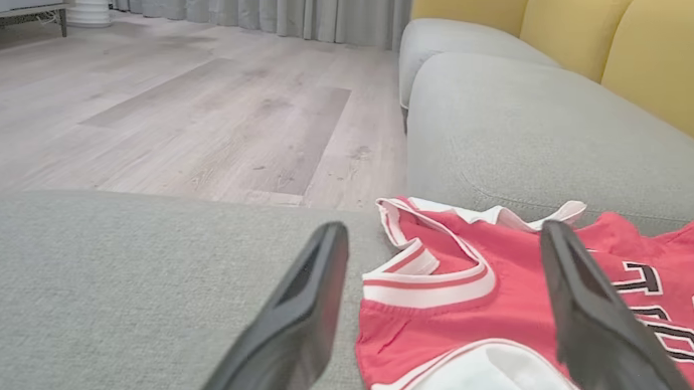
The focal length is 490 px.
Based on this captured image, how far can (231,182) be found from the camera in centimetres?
131.5

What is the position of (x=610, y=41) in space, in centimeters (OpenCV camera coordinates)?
(85.4, -50.7, 148.4)

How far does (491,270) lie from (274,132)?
4.758 feet

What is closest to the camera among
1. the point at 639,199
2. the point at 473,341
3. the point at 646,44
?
the point at 473,341

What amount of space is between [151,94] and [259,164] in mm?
737

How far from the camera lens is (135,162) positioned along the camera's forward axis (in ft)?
4.527

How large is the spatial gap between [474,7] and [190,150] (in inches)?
70.10

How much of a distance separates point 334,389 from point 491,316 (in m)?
0.092

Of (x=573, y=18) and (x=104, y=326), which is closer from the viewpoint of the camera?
(x=104, y=326)

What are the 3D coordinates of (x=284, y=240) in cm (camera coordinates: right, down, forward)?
(-4.4, 3.3, 36.9)

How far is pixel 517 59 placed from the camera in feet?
4.826

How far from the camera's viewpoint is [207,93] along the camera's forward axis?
2.023 metres

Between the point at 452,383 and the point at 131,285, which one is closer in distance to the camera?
the point at 452,383

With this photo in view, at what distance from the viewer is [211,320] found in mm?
283

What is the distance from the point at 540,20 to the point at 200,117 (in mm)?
1552

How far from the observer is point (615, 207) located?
0.569 metres

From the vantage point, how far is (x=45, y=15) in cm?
289.1

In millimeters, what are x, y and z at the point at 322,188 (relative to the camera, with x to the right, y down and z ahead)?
(-60, -16, 1330)

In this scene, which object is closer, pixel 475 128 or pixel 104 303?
pixel 104 303

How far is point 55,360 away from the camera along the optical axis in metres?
0.255

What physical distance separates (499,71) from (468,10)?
5.157 ft

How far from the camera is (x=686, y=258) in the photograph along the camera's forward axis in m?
0.363

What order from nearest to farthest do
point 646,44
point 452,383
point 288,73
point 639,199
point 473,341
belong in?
point 452,383
point 473,341
point 639,199
point 646,44
point 288,73
